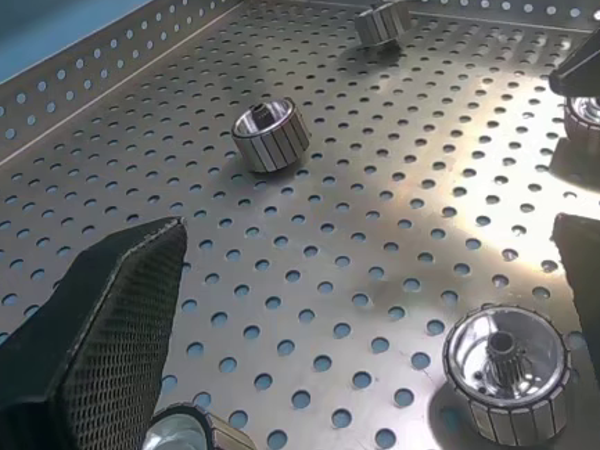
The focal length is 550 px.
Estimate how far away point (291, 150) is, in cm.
27.5
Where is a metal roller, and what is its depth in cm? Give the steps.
Location: (506, 356)
Opposite edges: (507, 306), (507, 445)
Size in the image = 445 - 306 = 139 px
True size ≈ 4.0 cm
Distance from the camera = focal length × true size / size in the image = 550 × 4.0 / 139 = 15.8 cm
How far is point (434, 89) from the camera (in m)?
0.33
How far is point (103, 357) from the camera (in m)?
0.07
